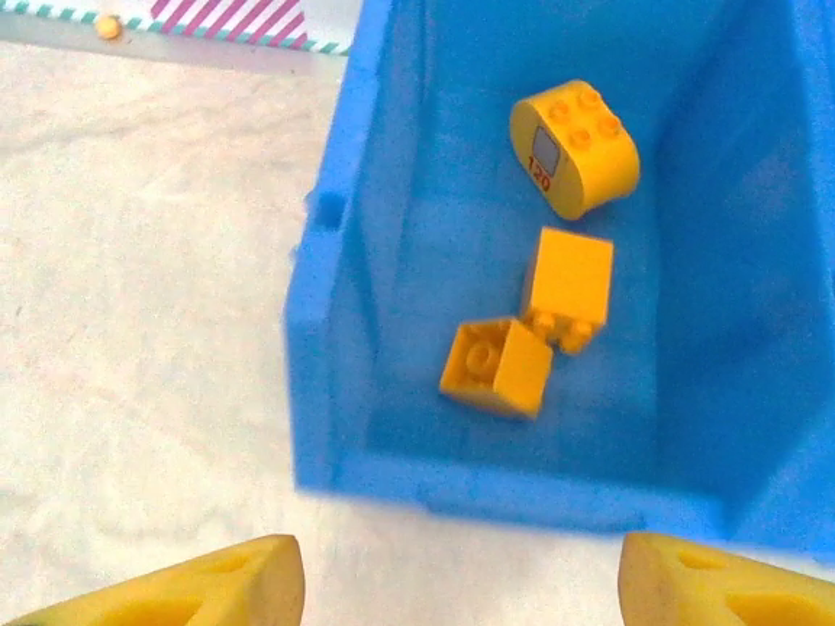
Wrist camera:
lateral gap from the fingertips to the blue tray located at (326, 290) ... left: 0.03 meters
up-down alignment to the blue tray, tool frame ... up: 0.02 meters
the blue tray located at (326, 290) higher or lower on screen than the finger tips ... higher
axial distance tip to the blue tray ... 0.07 meters
